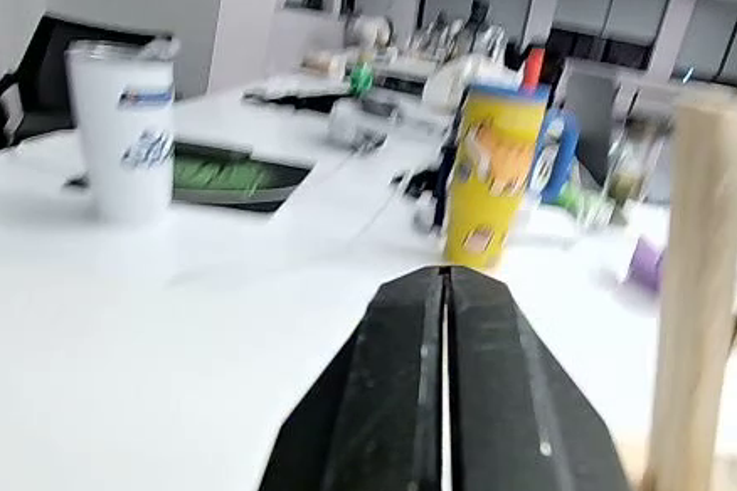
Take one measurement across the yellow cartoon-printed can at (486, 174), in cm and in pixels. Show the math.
Physical size ~ 7.7 cm
Endpoints: (455, 168), (528, 182)
Size in the image = sqrt((528 - 455)**2 + (182 - 168)**2) = 74 px
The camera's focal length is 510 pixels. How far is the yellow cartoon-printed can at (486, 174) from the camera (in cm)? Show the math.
Distance = focal length * physical size / size in the image = 510 * 7.7 / 74 = 53.1 cm
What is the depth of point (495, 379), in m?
0.065
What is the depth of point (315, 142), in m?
0.996
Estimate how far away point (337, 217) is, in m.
0.636
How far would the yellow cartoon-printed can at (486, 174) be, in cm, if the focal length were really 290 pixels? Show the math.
Distance = focal length * physical size / size in the image = 290 * 7.7 / 74 = 30.2 cm
